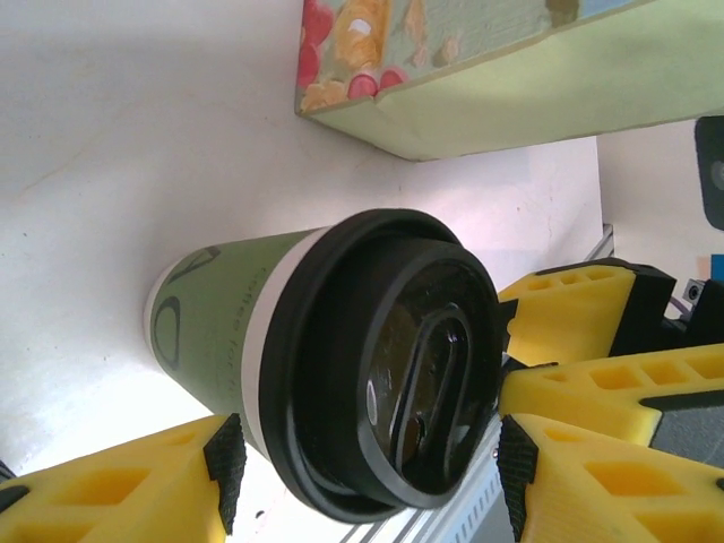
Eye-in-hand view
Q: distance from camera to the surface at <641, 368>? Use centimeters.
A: 12.0 centimeters or so.
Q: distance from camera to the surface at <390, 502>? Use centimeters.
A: 11.1 centimeters or so.
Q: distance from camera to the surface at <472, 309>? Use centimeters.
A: 13.1 centimeters or so.
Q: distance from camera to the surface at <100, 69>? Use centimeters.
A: 17.0 centimeters or so.
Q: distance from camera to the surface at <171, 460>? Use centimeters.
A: 7.1 centimeters or so.
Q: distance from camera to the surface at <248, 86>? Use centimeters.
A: 21.7 centimeters or so.
